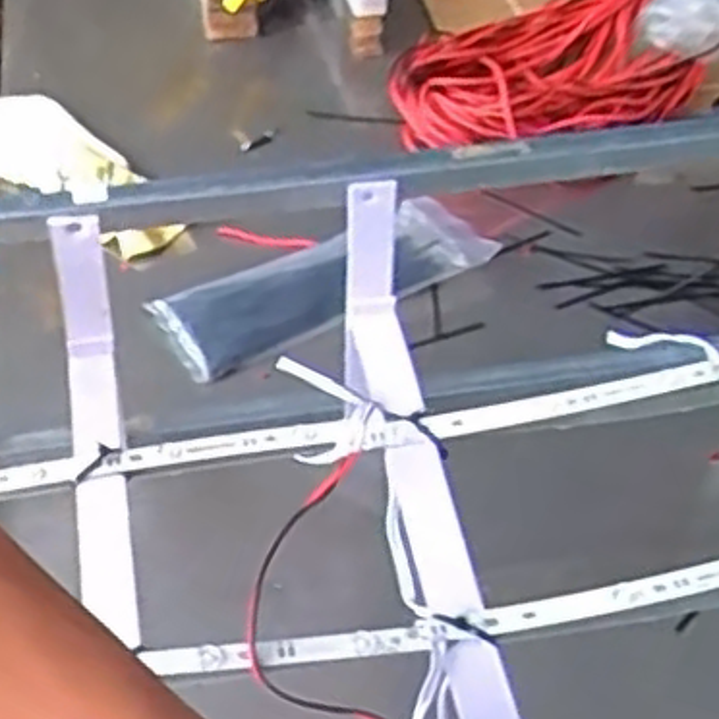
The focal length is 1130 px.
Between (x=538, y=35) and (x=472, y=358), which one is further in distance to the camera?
(x=538, y=35)

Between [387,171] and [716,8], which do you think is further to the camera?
[716,8]

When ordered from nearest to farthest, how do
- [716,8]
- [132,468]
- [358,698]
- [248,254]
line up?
[358,698]
[132,468]
[248,254]
[716,8]

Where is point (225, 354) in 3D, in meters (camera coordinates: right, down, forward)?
(-0.103, -0.004, 0.863)

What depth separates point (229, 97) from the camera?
1217 mm

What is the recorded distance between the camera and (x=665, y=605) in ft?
1.92

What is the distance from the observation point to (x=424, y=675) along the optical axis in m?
0.55

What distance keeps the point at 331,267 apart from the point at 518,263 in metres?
0.16

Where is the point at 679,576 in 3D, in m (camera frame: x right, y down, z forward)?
(0.163, 0.112, 0.584)

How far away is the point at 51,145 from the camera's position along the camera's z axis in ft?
3.66

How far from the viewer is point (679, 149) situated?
2.246ft

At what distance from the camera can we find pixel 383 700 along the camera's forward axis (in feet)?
1.78

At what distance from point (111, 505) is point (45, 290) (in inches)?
12.34

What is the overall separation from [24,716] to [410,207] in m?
0.68

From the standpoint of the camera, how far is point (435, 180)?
672mm

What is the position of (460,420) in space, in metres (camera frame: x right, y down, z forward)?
(0.059, 0.036, 0.661)

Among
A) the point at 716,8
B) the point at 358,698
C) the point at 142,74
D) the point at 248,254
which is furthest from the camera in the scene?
the point at 142,74

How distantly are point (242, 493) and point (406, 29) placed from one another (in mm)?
652

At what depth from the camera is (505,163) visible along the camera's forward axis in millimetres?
679

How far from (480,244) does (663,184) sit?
0.22 meters

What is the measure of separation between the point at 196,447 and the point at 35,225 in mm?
155

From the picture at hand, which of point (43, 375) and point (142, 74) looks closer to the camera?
point (43, 375)

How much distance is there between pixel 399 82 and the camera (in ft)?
3.60
